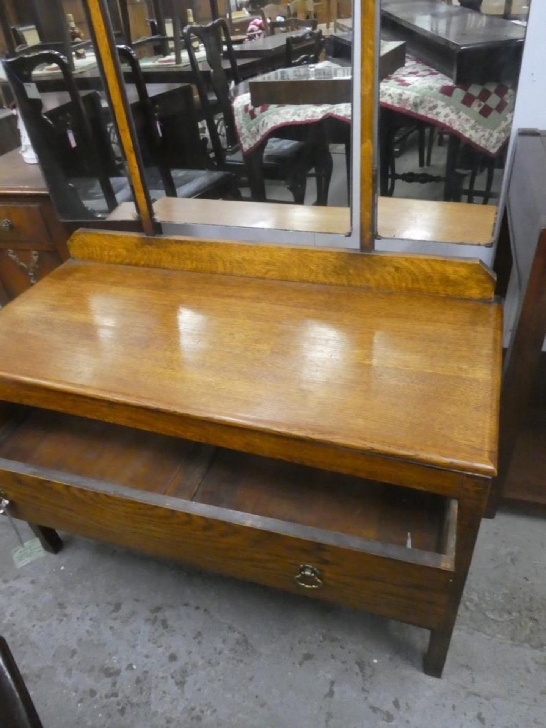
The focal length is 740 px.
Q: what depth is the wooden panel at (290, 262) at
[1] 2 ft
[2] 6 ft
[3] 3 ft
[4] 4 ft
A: [2]
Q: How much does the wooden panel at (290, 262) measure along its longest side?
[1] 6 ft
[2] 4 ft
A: [2]
